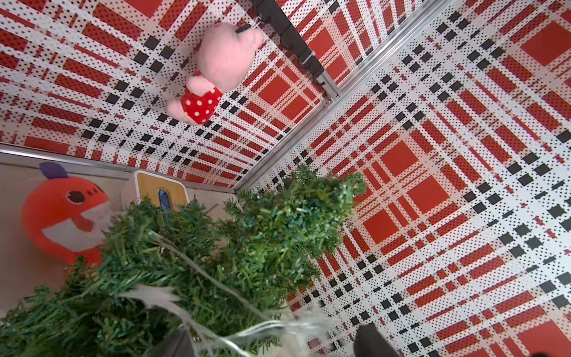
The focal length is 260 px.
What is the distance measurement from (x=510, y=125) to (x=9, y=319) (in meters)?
0.880

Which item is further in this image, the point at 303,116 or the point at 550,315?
the point at 303,116

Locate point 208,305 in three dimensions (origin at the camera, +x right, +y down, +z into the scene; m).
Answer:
(-0.059, 0.091, 0.193)

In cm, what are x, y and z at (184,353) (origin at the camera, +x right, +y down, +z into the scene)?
(-3.5, 5.6, 8.5)

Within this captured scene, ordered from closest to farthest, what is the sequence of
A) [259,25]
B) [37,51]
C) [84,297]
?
[84,297], [37,51], [259,25]

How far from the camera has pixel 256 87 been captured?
0.658 m

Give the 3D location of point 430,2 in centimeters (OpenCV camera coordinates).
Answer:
(37.3, -42.6, 72.4)

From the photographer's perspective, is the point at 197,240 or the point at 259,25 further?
the point at 259,25

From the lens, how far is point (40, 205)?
33.6 centimetres

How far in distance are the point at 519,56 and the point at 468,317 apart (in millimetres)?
579

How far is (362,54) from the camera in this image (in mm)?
761

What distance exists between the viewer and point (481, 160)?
65.4 centimetres

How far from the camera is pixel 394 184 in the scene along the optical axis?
0.737 meters

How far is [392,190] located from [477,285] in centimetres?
27.8

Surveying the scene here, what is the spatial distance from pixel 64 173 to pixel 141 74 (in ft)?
0.702

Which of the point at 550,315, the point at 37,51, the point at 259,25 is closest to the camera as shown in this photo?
the point at 37,51

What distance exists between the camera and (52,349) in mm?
177

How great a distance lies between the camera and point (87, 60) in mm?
422

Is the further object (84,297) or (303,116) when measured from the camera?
(303,116)

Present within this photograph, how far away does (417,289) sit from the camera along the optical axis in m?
0.679

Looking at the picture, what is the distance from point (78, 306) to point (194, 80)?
1.133ft

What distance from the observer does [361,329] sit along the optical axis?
89 mm

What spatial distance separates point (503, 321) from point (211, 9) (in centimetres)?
84.7
